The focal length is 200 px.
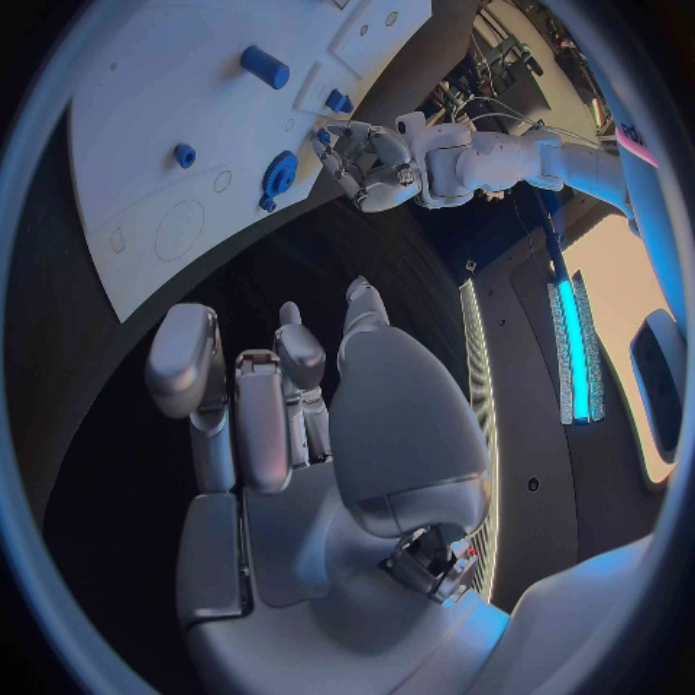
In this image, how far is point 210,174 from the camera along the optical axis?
5.40 inches

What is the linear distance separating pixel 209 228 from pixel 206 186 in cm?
5.6

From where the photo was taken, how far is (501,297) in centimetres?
219.4

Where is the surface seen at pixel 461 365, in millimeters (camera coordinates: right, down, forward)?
(1356, 167, 1980)

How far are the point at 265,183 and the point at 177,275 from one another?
0.520ft

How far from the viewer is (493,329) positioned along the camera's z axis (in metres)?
2.133

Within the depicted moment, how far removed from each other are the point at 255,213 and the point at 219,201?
0.306ft

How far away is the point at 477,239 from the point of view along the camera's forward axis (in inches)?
97.26

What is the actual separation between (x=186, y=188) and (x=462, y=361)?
251.2 centimetres

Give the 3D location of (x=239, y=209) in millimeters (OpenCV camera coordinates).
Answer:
(-140, -151, 220)

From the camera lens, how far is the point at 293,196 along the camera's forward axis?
331 millimetres

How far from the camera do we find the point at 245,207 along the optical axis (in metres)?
0.230

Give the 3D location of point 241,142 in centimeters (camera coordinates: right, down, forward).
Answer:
(-10.2, -16.5, 13.9)

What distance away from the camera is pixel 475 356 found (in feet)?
7.100

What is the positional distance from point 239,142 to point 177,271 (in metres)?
0.141

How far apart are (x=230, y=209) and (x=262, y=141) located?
0.265 feet

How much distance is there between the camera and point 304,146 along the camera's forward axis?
9.26 inches

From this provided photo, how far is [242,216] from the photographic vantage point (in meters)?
0.238
